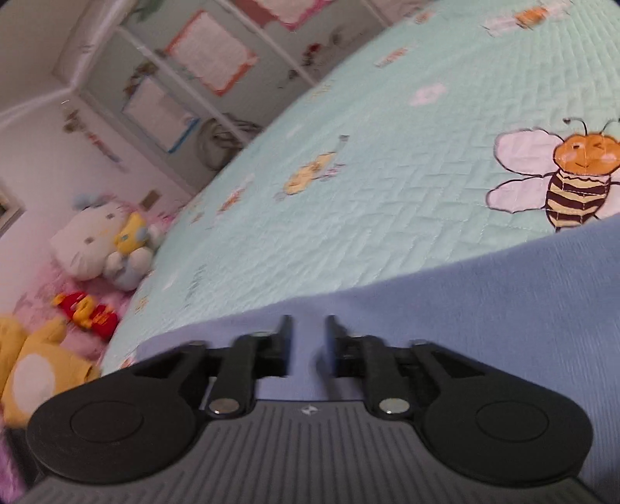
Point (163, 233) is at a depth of 135.1 centimeters.
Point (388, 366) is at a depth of 7.6 centimeters.
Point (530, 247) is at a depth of 11.3 centimeters.
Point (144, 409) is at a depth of 5.1 centimeters.
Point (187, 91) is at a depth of 182.4 centimeters.
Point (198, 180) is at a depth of 234.3 centimeters.
